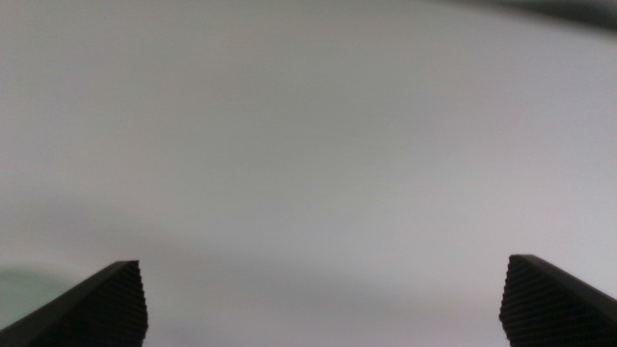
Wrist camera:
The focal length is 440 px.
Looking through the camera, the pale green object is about 309 mm away.
